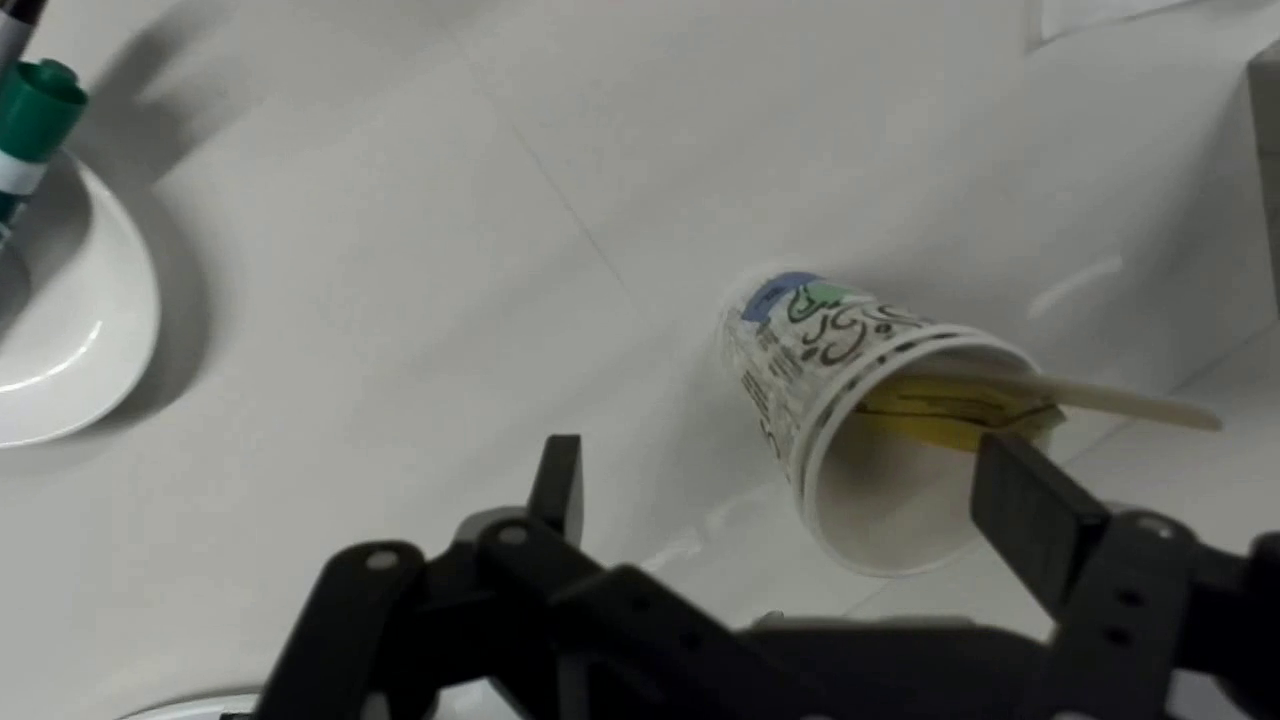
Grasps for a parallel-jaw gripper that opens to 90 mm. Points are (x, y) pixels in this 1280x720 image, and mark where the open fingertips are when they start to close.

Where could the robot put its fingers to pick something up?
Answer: [[957, 278], [958, 481]]

